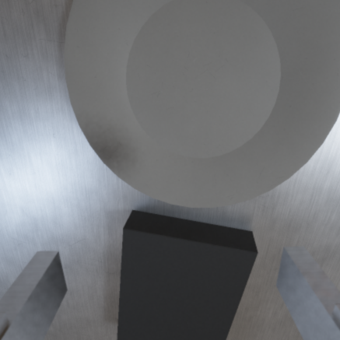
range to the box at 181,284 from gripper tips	18.2 centimeters
